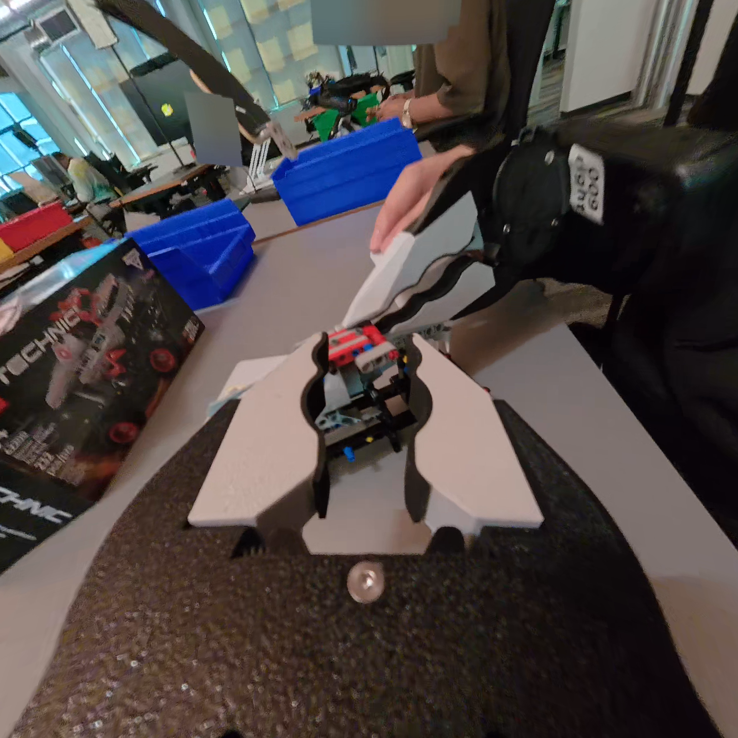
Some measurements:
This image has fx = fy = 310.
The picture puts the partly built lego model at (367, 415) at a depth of 0.197 meters.
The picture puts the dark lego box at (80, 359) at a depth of 0.287 meters.
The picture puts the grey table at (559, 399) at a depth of 0.222 meters.
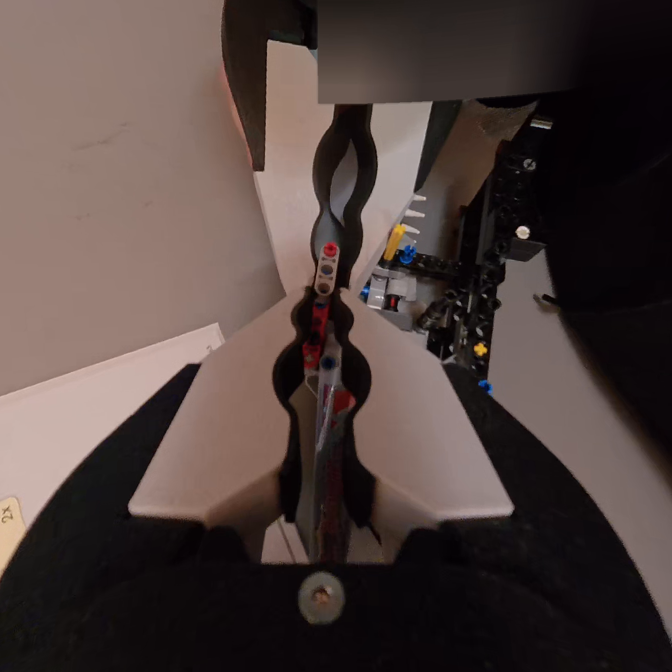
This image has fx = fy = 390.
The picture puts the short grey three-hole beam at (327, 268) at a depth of 0.152 meters.
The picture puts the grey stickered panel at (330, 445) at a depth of 0.137 meters.
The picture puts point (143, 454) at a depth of 0.073 meters.
